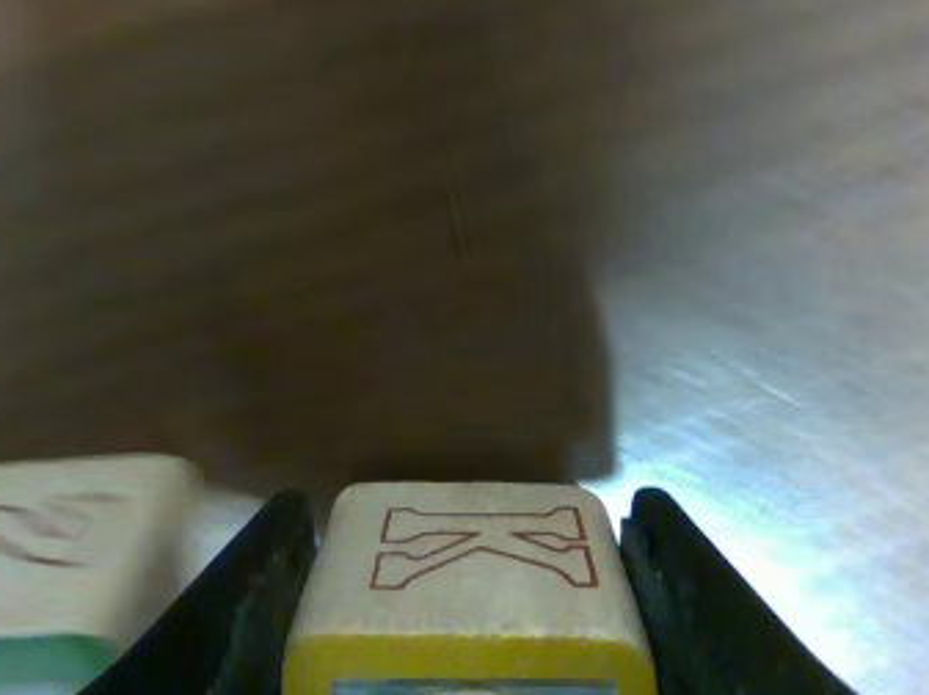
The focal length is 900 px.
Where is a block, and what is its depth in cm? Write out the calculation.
Location: (467, 621)
Edge pixels: (301, 602), (632, 602)
Size in pixels = 632 - 301 = 331 px
Actual size ≈ 2.9 cm
Distance from the camera = focal length * actual size / size in pixels = 900 * 2.9 / 331 = 7.9 cm
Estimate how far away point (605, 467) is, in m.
0.105
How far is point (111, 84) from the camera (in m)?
0.091
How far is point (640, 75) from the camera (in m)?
0.094
